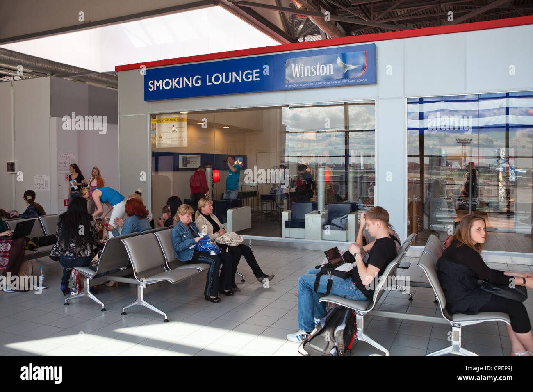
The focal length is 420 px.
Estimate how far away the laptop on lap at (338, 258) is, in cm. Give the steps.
Endpoints: (326, 250), (348, 271)
True span: about 30.1 cm
Apparent span = sqrt((348 - 326)^2 + (271 - 250)^2) = 30 px
Distance = focal length * true span / apparent span = 420 * 30.1 / 30 = 421.4 cm
